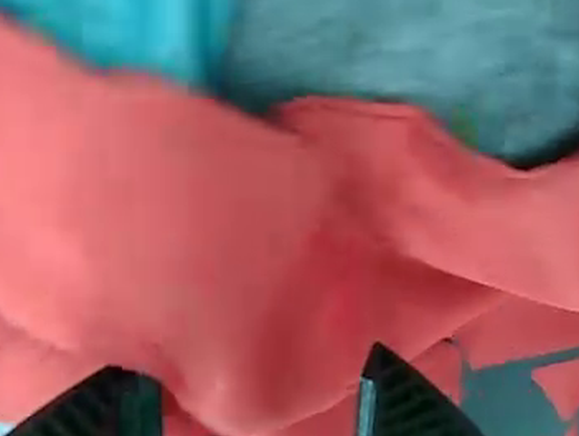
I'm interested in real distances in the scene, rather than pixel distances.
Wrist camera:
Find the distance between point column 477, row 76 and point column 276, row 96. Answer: about 4.3 centimeters
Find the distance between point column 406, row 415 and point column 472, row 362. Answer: about 9.0 centimeters
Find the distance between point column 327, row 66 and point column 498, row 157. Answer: about 5.0 centimeters
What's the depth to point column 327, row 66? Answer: about 15.8 centimeters
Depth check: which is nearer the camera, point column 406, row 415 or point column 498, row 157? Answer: point column 406, row 415
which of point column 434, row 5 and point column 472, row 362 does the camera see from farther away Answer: point column 472, row 362
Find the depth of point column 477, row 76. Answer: about 16.6 centimeters
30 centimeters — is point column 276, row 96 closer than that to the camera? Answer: yep
